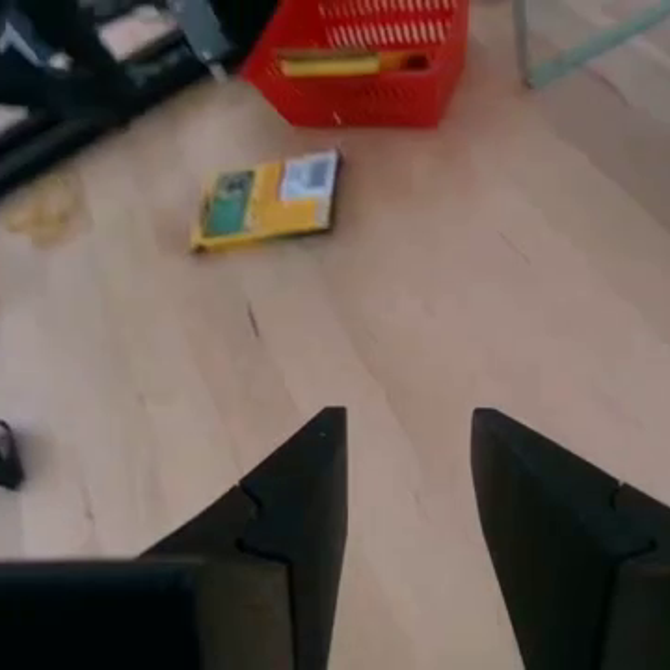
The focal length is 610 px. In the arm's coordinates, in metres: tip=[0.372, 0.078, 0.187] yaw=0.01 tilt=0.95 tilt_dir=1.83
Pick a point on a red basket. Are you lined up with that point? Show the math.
Red basket: at (389, 99)
Where the gripper would land if lowered straight down: (525, 595)
Offset right in the image ≈ -0.047 m
Offset up in the image ≈ 0.313 m
Image right, in the arm's axes = (cos(yaw), sin(yaw)) = (cos(0.01), sin(0.01)) = (1.000, 0.010)
Image up, in the arm's axes = (-sin(yaw), cos(yaw)) = (-0.010, 1.000)
Move = offset right × image right + offset up × image up = -0.047 × (1.000, 0.010) + 0.313 × (-0.010, 1.000) = (-0.050, 0.313) m
Goal = tip + move = (0.372, 0.078) + (-0.050, 0.313) = (0.322, 0.391) m
Length of the move = √((-0.050)² + 0.313²) = 0.317 m
Lined up (within 0.02 m)? 0.317 ≥ 0.02, so no
